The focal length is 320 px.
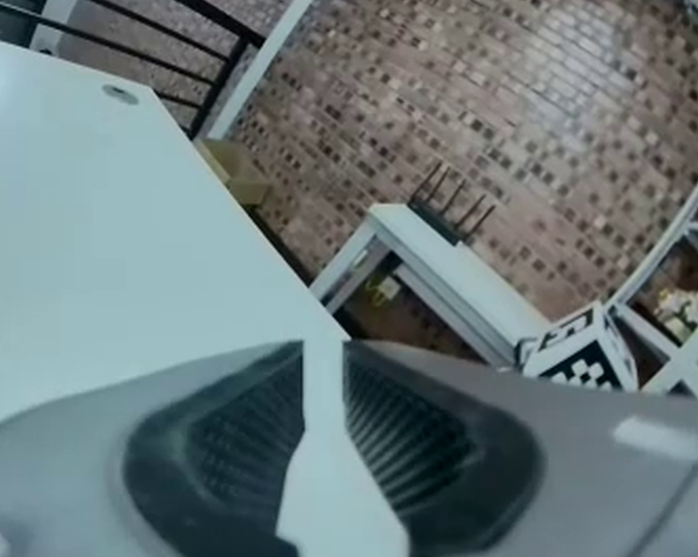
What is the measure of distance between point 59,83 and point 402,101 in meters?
1.335

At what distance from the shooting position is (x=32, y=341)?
0.454ft

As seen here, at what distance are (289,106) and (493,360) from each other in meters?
1.501

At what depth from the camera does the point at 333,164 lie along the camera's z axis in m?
1.489

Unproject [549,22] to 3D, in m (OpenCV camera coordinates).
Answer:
(0.912, -1.004, 0.957)

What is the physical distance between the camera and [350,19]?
127.2 cm

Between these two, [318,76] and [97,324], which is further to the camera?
[318,76]

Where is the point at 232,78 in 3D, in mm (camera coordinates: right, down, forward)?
(-736, -1246, 1641)

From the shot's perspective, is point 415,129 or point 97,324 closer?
point 97,324

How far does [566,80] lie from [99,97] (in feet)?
5.066

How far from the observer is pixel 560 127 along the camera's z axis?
42.29 inches

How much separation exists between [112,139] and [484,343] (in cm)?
96.7

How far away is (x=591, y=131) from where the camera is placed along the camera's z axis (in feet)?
3.374

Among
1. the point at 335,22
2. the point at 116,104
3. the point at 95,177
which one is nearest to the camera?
the point at 95,177

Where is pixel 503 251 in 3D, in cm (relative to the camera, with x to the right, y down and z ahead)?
(63.5, -8.9, 127.4)

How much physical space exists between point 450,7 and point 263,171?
129.8 centimetres

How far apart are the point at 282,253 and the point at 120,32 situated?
3021 mm

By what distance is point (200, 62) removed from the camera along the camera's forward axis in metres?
1.718

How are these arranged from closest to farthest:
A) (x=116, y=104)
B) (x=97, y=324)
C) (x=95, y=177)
1. (x=97, y=324)
2. (x=95, y=177)
3. (x=116, y=104)

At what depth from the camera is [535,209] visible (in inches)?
46.87

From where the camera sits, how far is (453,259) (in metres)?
1.031

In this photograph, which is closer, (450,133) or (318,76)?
(450,133)

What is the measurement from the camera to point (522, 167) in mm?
1173
